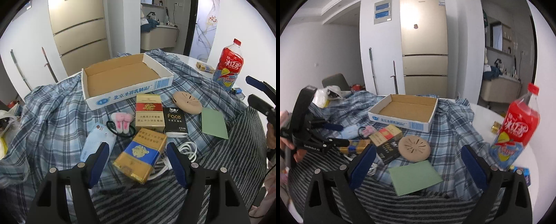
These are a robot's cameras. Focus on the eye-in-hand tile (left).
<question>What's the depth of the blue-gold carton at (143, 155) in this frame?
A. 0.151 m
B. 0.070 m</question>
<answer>A.</answer>
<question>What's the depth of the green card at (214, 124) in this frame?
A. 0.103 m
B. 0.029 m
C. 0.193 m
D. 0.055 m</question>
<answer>C.</answer>
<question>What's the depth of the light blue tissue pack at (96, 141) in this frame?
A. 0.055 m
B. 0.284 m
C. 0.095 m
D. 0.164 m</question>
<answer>D.</answer>
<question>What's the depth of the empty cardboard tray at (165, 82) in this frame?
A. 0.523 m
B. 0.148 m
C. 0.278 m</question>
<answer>C.</answer>
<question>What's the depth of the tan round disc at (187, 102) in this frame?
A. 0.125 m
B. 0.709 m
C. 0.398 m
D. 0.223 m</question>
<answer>D.</answer>
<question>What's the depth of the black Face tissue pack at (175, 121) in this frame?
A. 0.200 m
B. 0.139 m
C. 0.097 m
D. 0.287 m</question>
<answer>A.</answer>
